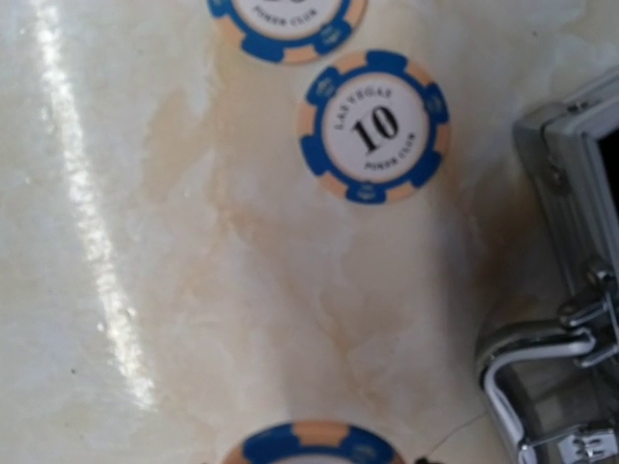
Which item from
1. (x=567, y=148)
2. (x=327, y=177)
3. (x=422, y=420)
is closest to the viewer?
(x=567, y=148)

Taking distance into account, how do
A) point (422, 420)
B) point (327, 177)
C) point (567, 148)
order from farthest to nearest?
1. point (422, 420)
2. point (327, 177)
3. point (567, 148)

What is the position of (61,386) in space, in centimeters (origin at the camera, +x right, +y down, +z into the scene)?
(-7.3, 4.6, 13.6)

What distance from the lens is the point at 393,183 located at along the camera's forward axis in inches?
5.13

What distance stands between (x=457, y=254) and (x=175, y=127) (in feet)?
0.28

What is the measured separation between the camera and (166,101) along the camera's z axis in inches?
4.70

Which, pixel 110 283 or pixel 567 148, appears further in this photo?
pixel 110 283

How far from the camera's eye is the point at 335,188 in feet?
0.42

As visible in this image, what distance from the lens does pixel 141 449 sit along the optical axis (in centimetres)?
14.5

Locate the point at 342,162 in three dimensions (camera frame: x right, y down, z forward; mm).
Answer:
(10, -18, 127)

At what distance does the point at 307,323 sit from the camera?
139 millimetres

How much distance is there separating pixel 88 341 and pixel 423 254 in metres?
0.10

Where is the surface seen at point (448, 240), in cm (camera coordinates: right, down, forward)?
(4.1, 0.2, 13.7)

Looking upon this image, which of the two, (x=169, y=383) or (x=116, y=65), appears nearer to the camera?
(x=116, y=65)

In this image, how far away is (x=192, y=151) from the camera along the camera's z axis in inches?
4.86

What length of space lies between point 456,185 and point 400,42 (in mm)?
42

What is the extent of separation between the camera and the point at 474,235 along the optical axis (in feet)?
0.45

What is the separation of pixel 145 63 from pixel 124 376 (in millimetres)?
88

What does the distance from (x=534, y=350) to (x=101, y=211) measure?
12.4 centimetres

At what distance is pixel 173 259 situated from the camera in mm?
130

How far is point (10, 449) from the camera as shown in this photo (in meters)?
0.14
